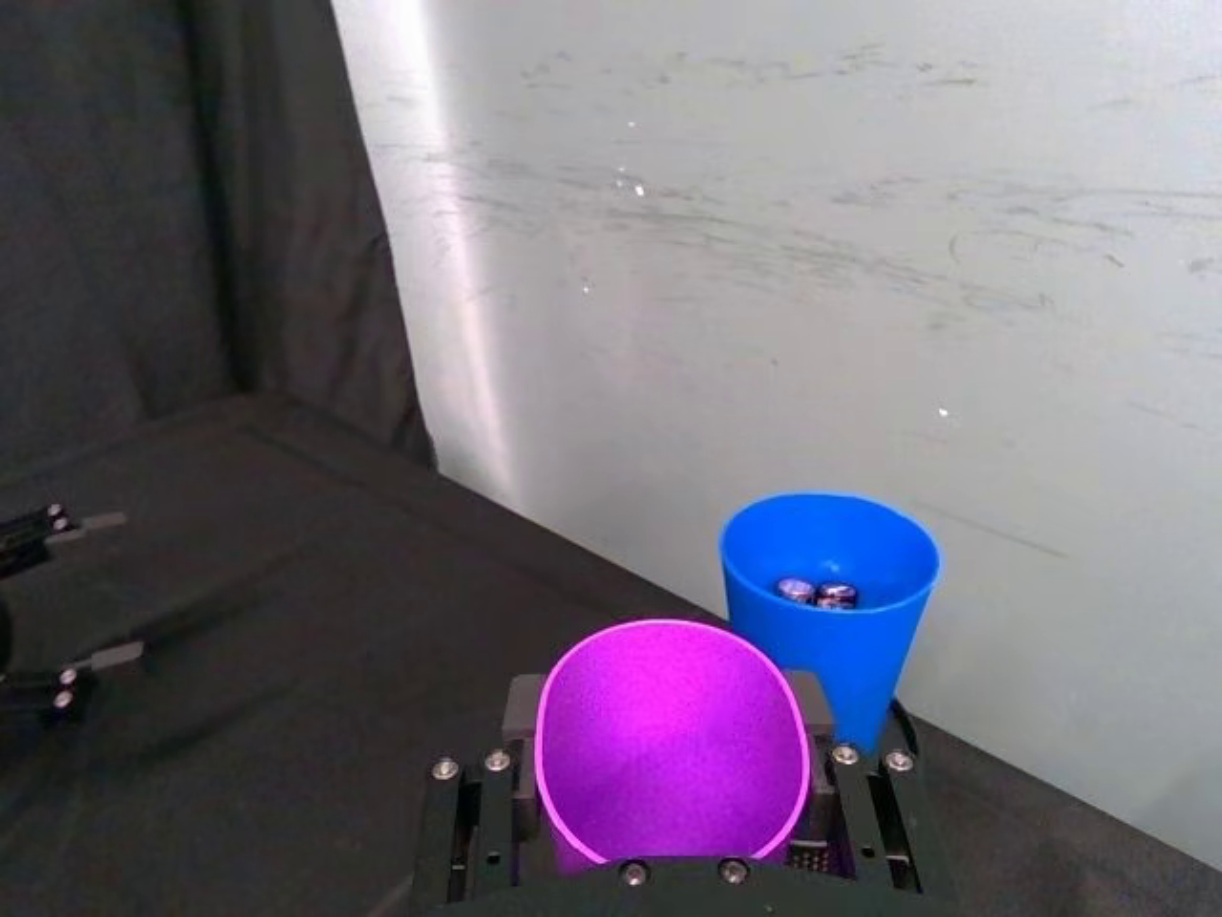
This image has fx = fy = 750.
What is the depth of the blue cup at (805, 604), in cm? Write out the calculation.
Physical size ~ 5.4 cm
Opposite edges: (724, 576), (911, 642)
Size in pixels = sqrt((911 - 724)**2 + (642 - 576)**2) = 198 px
Distance from the camera = focal length * physical size / size in pixels = 750 * 5.4 / 198 = 20.5 cm
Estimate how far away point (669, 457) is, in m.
0.848
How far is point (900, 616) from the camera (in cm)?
19.8
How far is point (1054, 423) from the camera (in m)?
0.537
